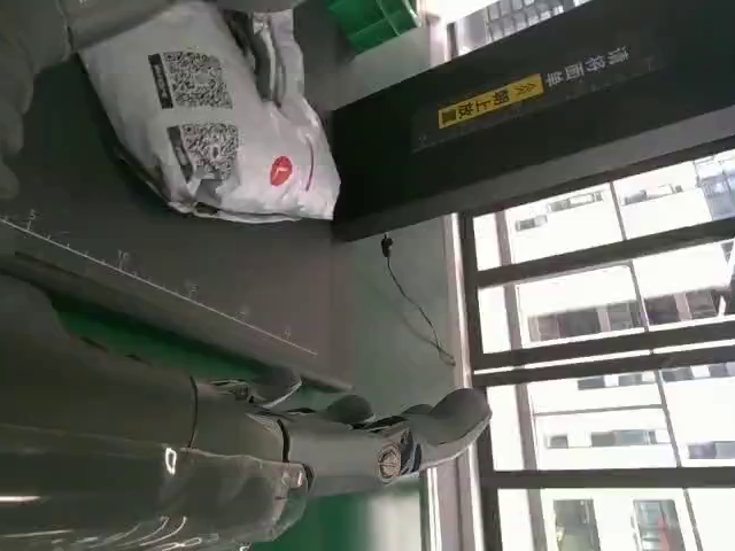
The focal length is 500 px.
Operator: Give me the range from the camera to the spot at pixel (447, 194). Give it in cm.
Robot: The distance between the lens and the spot at pixel (447, 194) is 42.9 cm.
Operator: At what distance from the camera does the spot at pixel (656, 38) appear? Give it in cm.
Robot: Looking through the camera, the spot at pixel (656, 38) is about 37.3 cm away.
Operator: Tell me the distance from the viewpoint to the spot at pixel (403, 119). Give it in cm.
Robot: Relative to the camera, the spot at pixel (403, 119) sits at a depth of 48.0 cm.
